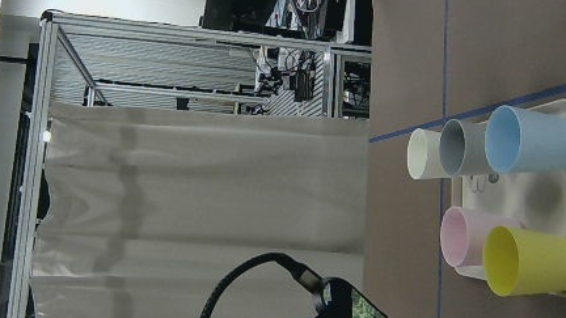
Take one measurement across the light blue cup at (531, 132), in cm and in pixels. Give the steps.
Actual size ≈ 6.4 cm
Edges: (531, 111), (531, 170)
Size in pixels = 170 - 111 = 59 px
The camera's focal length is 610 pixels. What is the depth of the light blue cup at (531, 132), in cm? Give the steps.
Distance from the camera = focal length × actual size / size in pixels = 610 × 6.4 / 59 = 66.2 cm
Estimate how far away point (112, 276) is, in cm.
184.4
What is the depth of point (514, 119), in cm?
68.8
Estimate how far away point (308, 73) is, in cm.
221.4
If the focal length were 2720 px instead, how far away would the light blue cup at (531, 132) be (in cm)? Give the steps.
Distance from the camera = focal length × actual size / size in pixels = 2720 × 6.4 / 59 = 295.1 cm
